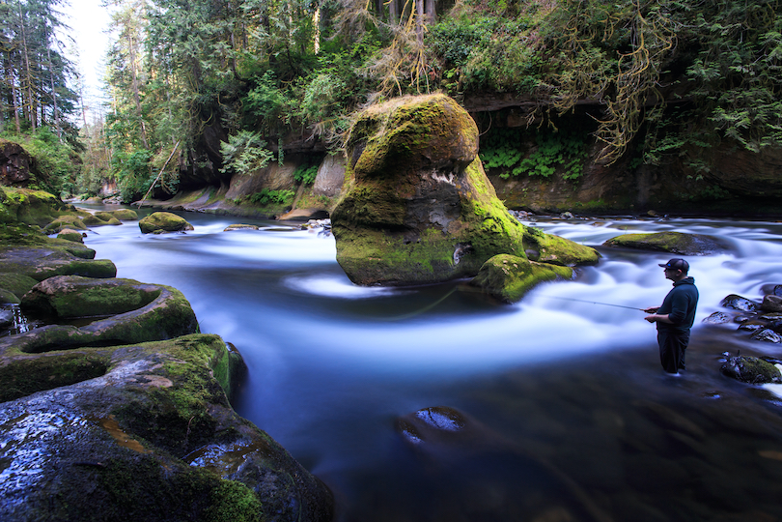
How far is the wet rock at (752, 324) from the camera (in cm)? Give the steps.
Opposite edges: (737, 329), (768, 323)
Real size ≈ 35.0 cm
Size in pixels = sqrt((768 - 737)^2 + (329 - 323)^2) = 32 px
Focal length ≈ 380 px
Depth = focal length * real size / size in pixels = 380 * 35.0 / 32 = 415.6 cm
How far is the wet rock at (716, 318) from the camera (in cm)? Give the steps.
Opposite edges: (703, 319), (731, 319)
Real size ≈ 34.3 cm
Size in pixels = 731 - 703 = 28 px
Depth = focal length * real size / size in pixels = 380 * 34.3 / 28 = 465.5 cm
